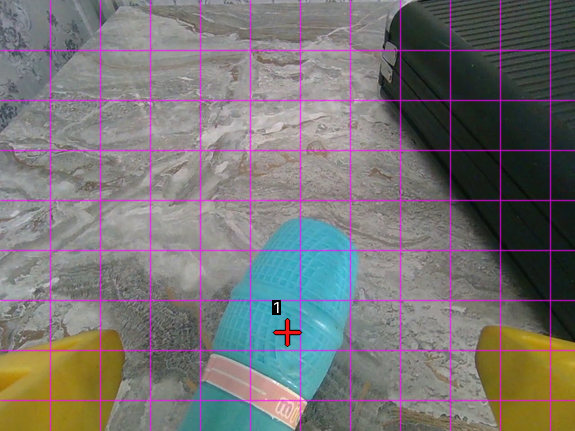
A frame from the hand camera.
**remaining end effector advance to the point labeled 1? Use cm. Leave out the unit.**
1.7

